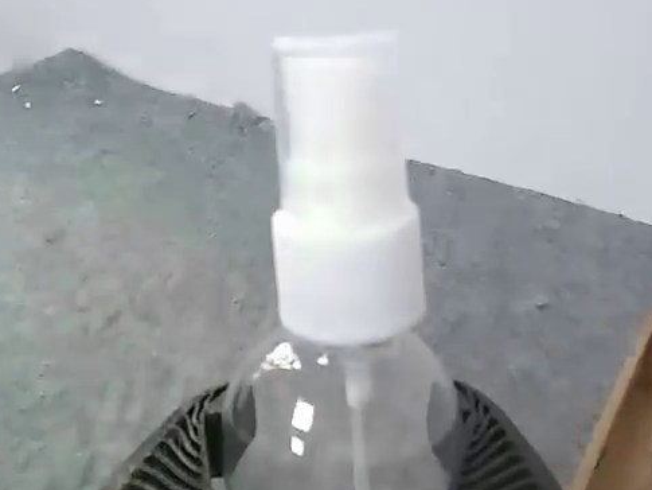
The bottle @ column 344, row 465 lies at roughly 10 cm from the camera.
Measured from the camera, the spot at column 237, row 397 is 11 cm away.
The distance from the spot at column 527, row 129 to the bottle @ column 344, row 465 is 50 cm.
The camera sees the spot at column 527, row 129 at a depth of 54 cm.
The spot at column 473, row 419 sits 11 cm from the camera.
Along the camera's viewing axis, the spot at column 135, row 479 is 9 cm out.
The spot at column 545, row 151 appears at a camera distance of 54 cm.
